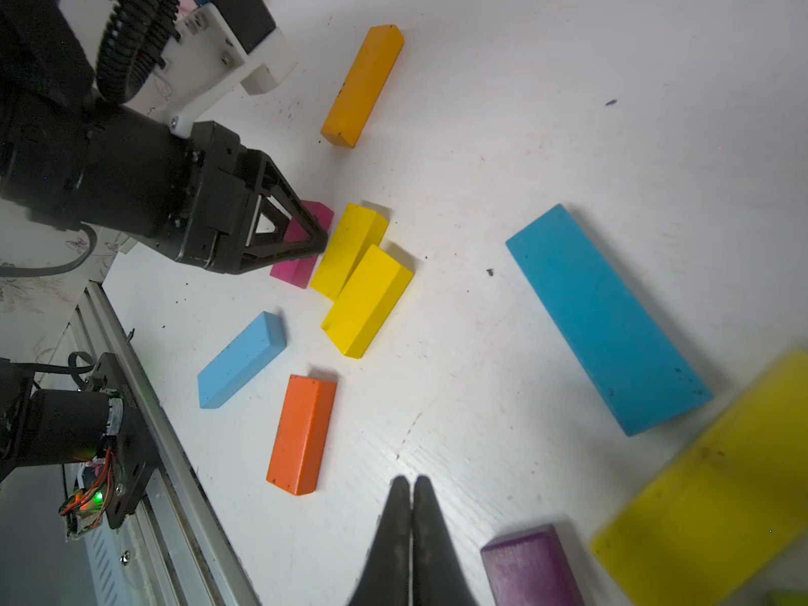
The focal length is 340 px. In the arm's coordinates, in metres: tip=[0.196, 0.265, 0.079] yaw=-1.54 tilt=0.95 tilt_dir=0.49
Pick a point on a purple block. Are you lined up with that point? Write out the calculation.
Purple block: pixel (528, 564)
Where the gripper would land if lowered vertically: (490, 473)
Offset right in the image ~ 0.016 m
Offset up in the image ~ -0.028 m
Image right, in the arm's axes = (cos(yaw), sin(yaw)) = (cos(-1.54), sin(-1.54)) = (0.031, -1.000)
Image up, in the arm's axes = (-sin(yaw), cos(yaw)) = (1.000, 0.031)
Move = offset right * image right + offset up * image up = 0.016 * (0.031, -1.000) + (-0.028) * (1.000, 0.031) = (-0.028, -0.017) m
Target = tip + move = (0.196, 0.265) + (-0.028, -0.017) = (0.168, 0.248) m
Distance to move = sqrt((-0.028)**2 + (-0.017)**2) = 0.033 m
Lined up (within 0.02 m)? 0.033 >= 0.02, so no
